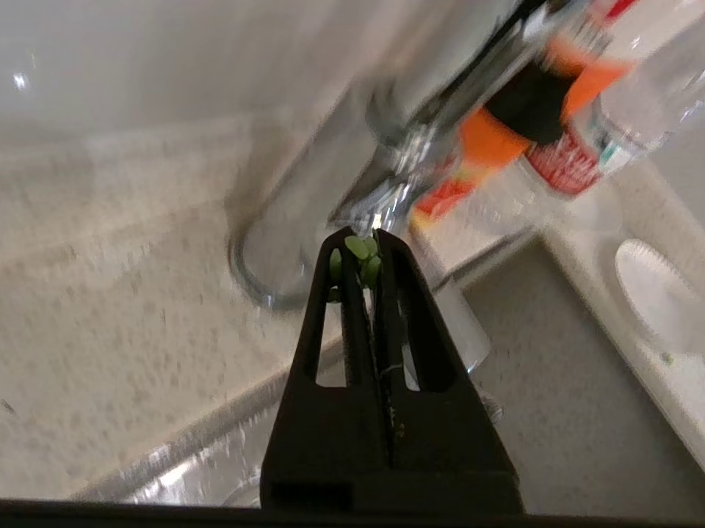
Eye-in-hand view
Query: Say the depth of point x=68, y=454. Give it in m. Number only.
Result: 0.158
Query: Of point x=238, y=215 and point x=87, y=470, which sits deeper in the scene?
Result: point x=238, y=215
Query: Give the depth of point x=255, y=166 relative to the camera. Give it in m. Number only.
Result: 0.248
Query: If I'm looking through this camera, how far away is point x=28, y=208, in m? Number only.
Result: 0.176
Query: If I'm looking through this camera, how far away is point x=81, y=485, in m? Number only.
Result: 0.156
